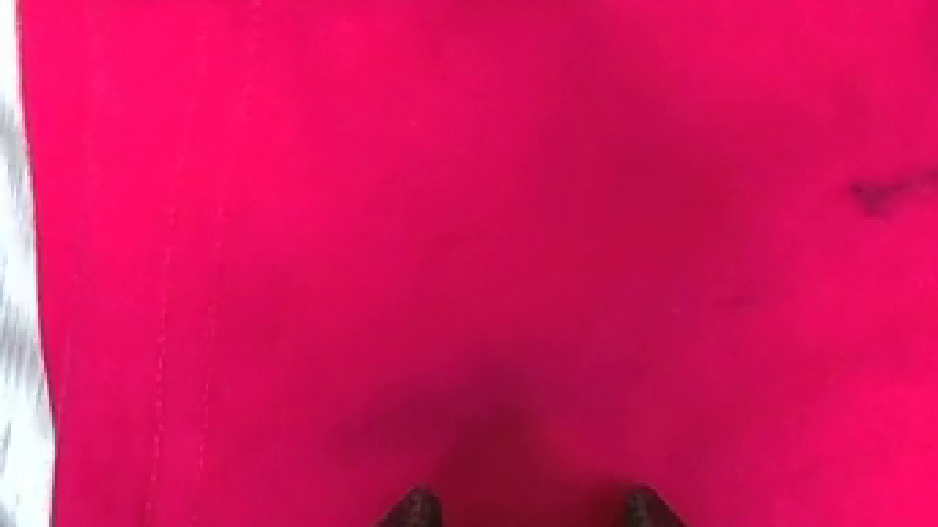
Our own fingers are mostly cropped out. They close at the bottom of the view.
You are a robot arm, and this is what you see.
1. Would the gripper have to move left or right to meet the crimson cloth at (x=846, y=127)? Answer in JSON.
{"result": "right"}
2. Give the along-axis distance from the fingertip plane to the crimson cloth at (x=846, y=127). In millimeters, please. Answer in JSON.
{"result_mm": 28}
